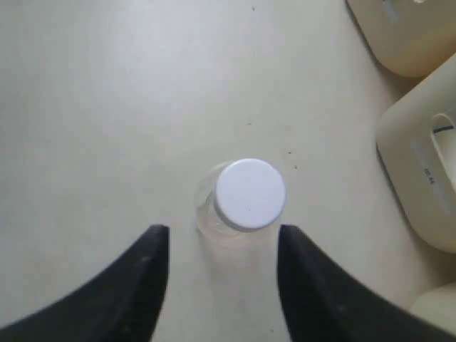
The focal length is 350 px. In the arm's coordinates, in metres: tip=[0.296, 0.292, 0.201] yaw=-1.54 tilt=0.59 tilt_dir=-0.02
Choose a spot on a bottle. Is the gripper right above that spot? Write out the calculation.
Bottle: at (246, 200)
Where the gripper would land: (214, 242)
Offset right in the image ≈ 0.014 m
Offset up in the image ≈ 0.024 m
Image right, in the arm's axes = (cos(yaw), sin(yaw)) = (cos(-1.54), sin(-1.54)) = (0.031, -1.000)
Image up, in the arm's axes = (-sin(yaw), cos(yaw)) = (1.000, 0.031)
Move = offset right × image right + offset up × image up = 0.014 × (0.031, -1.000) + 0.024 × (1.000, 0.031) = (0.024, -0.013) m
Goal = tip + move = (0.296, 0.292) + (0.024, -0.013) = (0.320, 0.279) m
Distance to move = √(0.024² + (-0.013)²) = 0.027 m
Lined up (within 0.02 m)? 0.027 ≥ 0.02, so no
